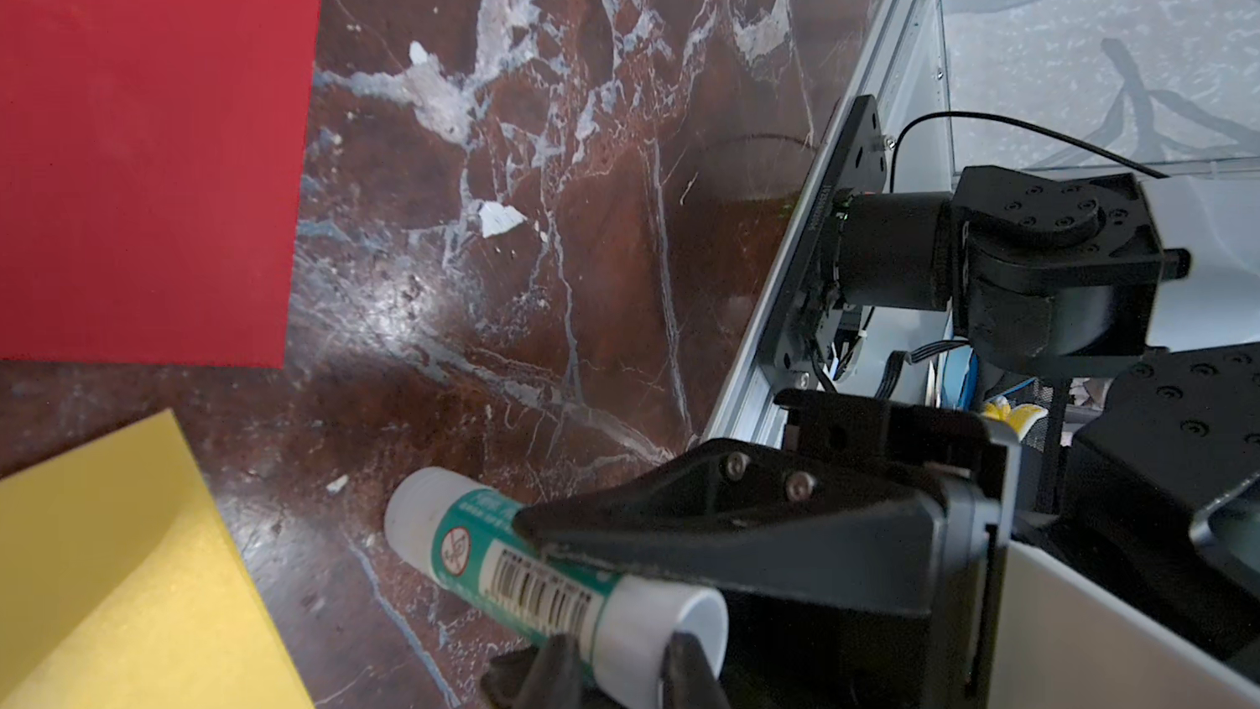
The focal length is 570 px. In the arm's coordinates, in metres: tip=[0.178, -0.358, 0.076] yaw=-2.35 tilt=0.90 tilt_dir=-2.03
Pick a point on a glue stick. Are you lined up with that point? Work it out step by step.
Glue stick: at (457, 546)
Spot straight below the gripper: (494, 581)
Offset right in the picture ≈ 0.002 m
Offset up in the picture ≈ 0.001 m
Picture right, in the arm's axes = (cos(yaw), sin(yaw)) = (cos(-2.35), sin(-2.35)) = (-0.703, -0.711)
Picture up, in the arm's axes = (-sin(yaw), cos(yaw)) = (0.711, -0.703)
Move = offset right × picture right + offset up × picture up = 0.002 × (-0.703, -0.711) + 0.001 × (0.711, -0.703) = (-0.001, -0.002) m
Goal = tip + move = (0.178, -0.358) + (-0.001, -0.002) = (0.177, -0.360) m
Distance to move = √((-0.001)² + (-0.002)²) = 0.002 m
Lined up (within 0.02 m)? 0.002 < 0.02, so yes
